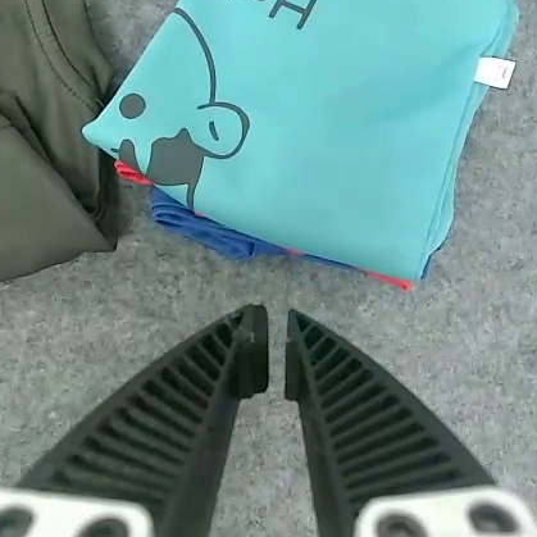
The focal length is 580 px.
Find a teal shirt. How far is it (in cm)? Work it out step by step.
Pixel: (323, 101)
Edges: (166, 19), (466, 139)
Apparent span = √((466 − 166)² + (139 − 19)²) = 323 px
True span ≈ 13.4 cm
Depth = focal length × true span ÷ apparent span = 580 × 13.4 ÷ 323 = 24.1 cm
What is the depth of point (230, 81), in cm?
23.8
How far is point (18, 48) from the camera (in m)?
0.27
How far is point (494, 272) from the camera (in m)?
0.32
